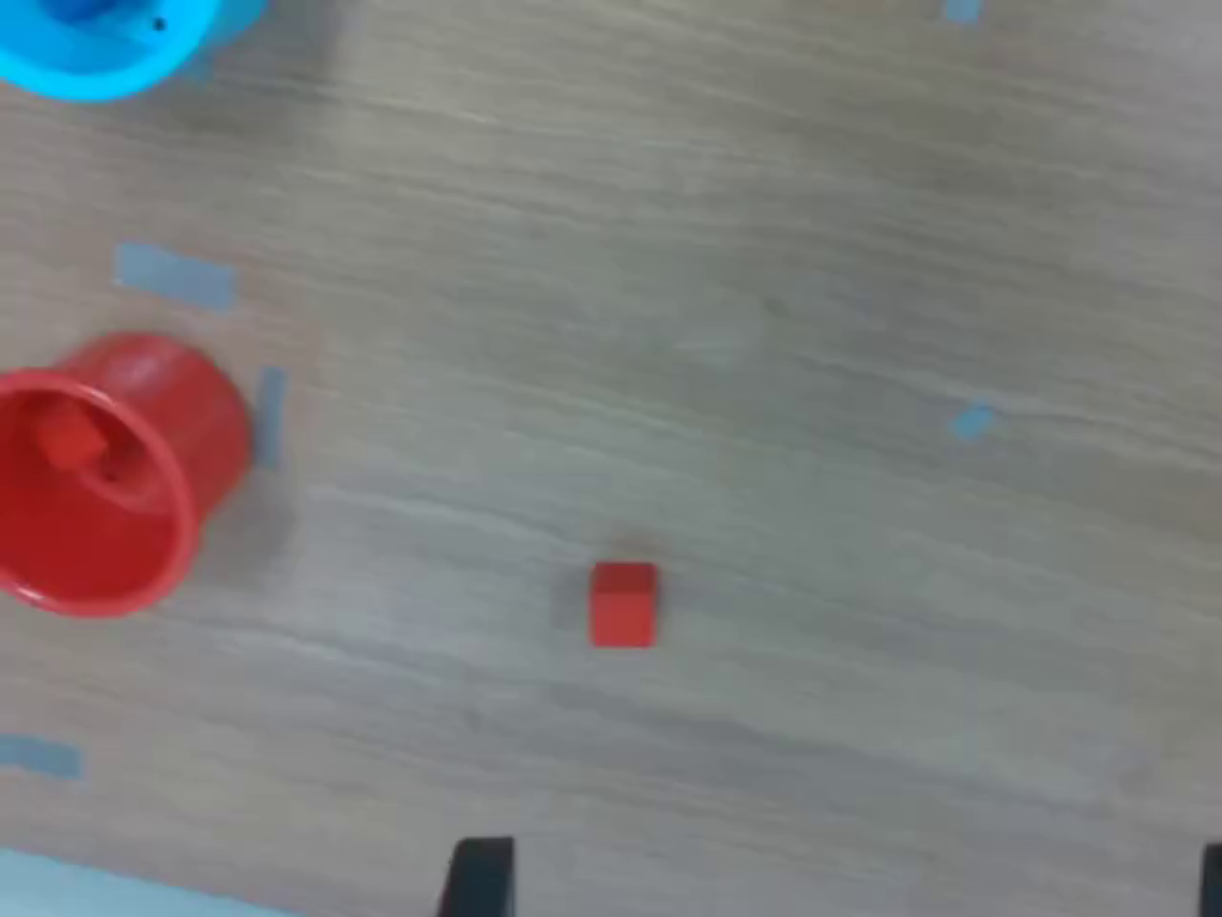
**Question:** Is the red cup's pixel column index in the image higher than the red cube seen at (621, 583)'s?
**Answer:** No.

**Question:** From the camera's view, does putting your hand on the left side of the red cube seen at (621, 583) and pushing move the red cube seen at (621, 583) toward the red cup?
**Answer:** No.

